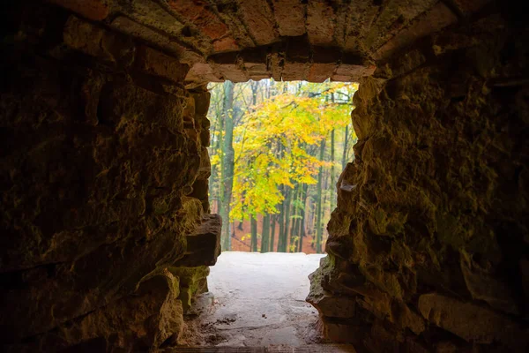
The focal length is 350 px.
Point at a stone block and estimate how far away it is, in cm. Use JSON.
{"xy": [472, 321], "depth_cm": 98.9}
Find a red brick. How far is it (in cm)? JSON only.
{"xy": [160, 64], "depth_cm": 118.8}
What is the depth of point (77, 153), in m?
1.000
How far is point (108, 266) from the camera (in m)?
1.085
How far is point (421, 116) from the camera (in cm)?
110.0
